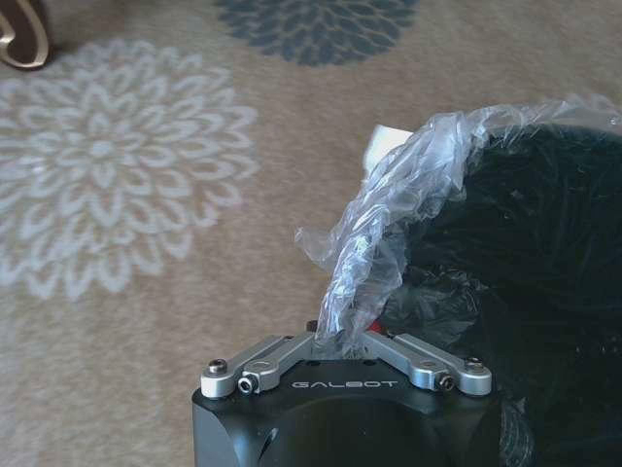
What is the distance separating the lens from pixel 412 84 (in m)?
0.619

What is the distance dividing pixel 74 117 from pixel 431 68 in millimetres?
570

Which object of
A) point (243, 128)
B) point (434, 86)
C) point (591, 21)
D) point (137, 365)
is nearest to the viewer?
point (137, 365)

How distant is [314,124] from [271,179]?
11.7cm

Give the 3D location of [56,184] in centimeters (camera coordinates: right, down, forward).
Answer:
(-35.1, -7.4, 52.1)

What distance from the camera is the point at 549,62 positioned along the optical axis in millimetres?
649

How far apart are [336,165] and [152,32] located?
1.343ft

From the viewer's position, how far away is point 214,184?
530 millimetres

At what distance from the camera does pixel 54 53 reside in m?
0.622

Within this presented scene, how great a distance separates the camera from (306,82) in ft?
2.015

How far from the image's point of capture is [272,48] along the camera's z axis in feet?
2.113

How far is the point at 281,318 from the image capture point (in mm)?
456

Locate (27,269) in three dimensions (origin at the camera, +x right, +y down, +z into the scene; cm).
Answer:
(-35.2, 3.9, 46.9)

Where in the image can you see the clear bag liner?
(389, 215)

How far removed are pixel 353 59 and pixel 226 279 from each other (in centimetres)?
42.4

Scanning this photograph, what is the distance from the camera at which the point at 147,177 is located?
531 millimetres

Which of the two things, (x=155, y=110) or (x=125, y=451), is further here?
(x=155, y=110)
